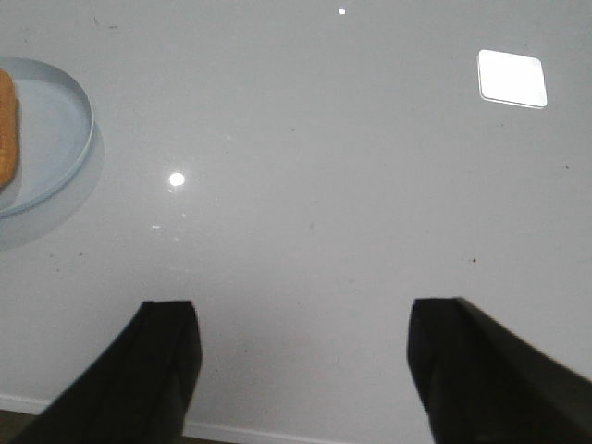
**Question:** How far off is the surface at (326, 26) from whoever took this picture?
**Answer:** About 55.0 cm

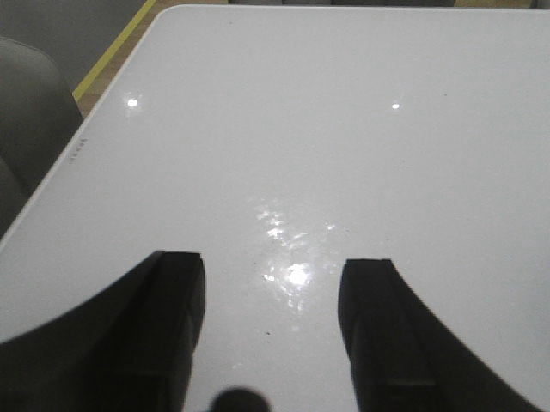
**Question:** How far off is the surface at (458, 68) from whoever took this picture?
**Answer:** About 60.6 cm

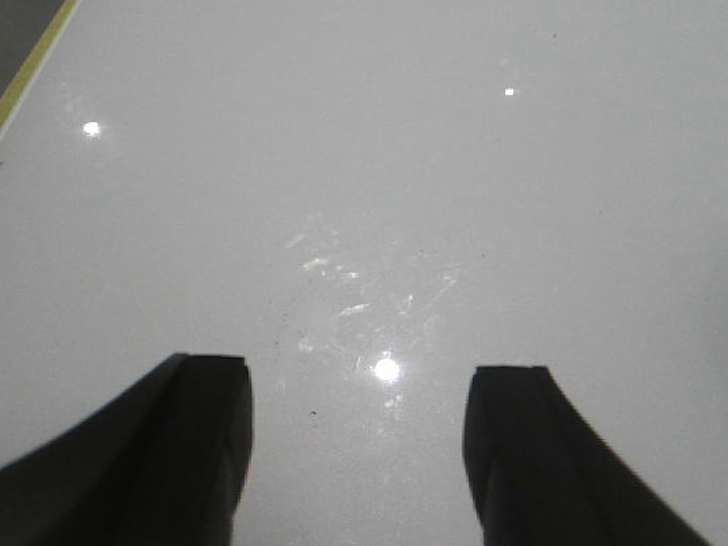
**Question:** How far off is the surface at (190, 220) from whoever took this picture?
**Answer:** About 47.4 cm

